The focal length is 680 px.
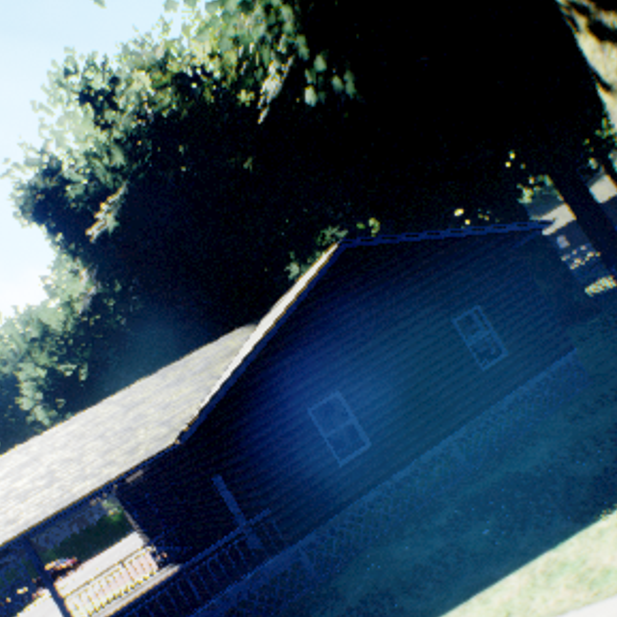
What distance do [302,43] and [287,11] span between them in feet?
2.76

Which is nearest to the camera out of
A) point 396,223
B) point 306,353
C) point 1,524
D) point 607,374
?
point 1,524

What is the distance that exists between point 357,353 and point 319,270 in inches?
91.2

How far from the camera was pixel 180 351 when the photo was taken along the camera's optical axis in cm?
3129

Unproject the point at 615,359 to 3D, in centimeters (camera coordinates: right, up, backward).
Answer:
(898, -169, -2153)

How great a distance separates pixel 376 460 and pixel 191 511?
25.5 feet

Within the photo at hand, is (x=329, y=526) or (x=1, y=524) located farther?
(x=329, y=526)

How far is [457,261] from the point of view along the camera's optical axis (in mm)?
19648

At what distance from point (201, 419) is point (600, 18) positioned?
10.0 m

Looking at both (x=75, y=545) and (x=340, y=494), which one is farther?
(x=75, y=545)

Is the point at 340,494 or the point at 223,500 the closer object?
the point at 340,494

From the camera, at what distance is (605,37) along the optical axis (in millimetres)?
11005

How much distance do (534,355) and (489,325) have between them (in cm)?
155

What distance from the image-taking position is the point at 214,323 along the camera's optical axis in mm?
31156

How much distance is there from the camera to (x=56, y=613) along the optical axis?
1404 inches

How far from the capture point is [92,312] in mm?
30202

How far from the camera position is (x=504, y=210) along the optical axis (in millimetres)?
35213

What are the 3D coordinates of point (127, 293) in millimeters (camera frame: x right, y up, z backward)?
(-8767, 591, -31999)

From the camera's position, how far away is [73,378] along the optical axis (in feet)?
116

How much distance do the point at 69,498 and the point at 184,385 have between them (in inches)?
210

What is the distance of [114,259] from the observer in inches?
1169

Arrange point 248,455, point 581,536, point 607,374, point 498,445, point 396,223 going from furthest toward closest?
point 396,223 → point 607,374 → point 498,445 → point 248,455 → point 581,536

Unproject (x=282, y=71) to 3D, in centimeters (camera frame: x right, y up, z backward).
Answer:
(-94, 703, -2176)
